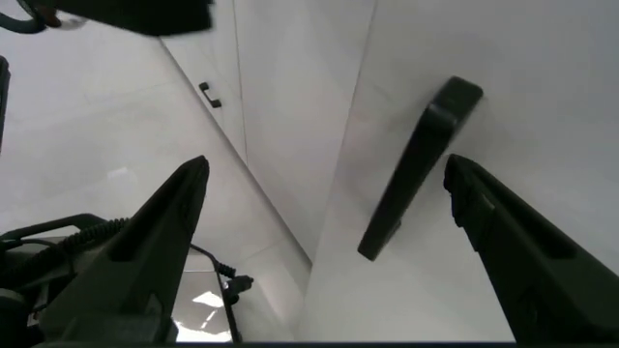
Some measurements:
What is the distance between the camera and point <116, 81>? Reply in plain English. It's about 115.4 cm away.
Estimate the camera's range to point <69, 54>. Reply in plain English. It's roughly 128.8 cm from the lens.
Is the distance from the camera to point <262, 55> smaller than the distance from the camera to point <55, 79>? Yes.
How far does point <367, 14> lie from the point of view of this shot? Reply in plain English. Looks like 26.8 cm.
